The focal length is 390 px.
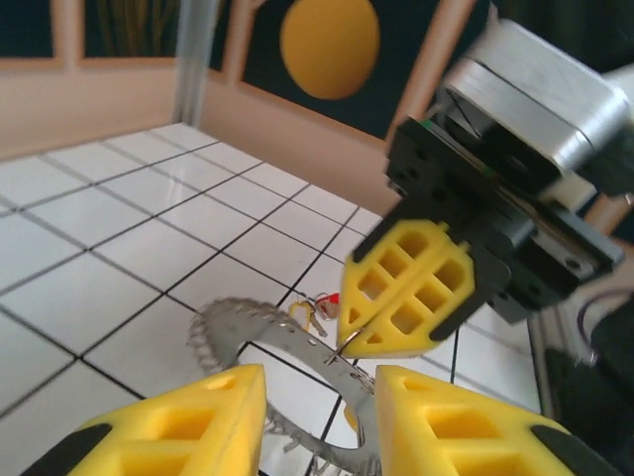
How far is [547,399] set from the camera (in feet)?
1.411

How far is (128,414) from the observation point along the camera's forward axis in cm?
6.9

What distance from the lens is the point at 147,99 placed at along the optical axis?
723 mm

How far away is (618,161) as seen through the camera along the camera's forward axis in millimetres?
99

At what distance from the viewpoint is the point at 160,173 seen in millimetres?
591

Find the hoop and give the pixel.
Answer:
[247, 332]

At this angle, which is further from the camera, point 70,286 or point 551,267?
point 70,286

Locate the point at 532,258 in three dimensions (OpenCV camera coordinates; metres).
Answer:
(0.094, 0.008, 0.168)

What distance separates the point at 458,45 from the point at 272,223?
1.310 feet

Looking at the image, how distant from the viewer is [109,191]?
511mm

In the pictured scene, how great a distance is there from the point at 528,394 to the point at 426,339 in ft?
1.201

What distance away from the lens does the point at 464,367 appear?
436 millimetres

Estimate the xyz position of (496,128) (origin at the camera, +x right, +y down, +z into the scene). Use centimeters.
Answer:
(5.3, -3.3, 11.3)

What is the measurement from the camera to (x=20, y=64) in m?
0.498

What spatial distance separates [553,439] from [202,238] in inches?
18.31

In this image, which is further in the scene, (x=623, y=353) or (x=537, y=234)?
(x=623, y=353)

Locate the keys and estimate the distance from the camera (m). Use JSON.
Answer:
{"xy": [329, 301], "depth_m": 0.454}

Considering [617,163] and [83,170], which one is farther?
[83,170]
